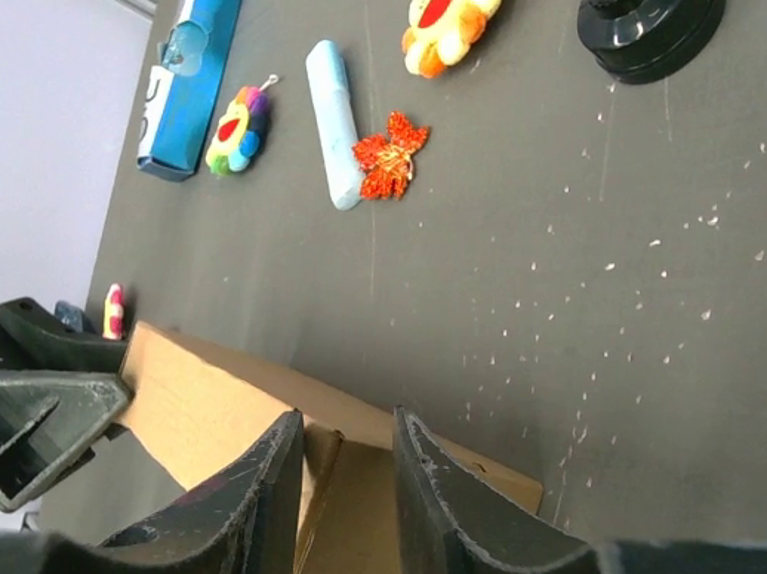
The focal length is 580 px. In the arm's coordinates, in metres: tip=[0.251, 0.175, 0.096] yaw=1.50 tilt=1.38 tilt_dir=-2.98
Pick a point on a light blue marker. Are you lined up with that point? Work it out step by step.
Light blue marker: pixel (323, 64)
Where the gripper would land if lowered straight down: (350, 422)
Gap right in the image ~ -0.096 m
Gap up in the image ~ 0.249 m
Image right, in the arm's axes = (cos(yaw), sin(yaw)) = (cos(1.50), sin(1.50)) = (0.071, 0.997)
Image up, in the arm's axes = (-sin(yaw), cos(yaw)) = (-0.997, 0.071)
Move = gap right * image right + gap up * image up = -0.096 * (0.071, 0.997) + 0.249 * (-0.997, 0.071) = (-0.255, -0.078) m
Goal = tip + move = (0.251, 0.175) + (-0.255, -0.078) = (-0.004, 0.097) m
Distance to move = sqrt((-0.255)**2 + (-0.078)**2) = 0.267 m
Lined up (within 0.02 m)? 0.267 >= 0.02, so no
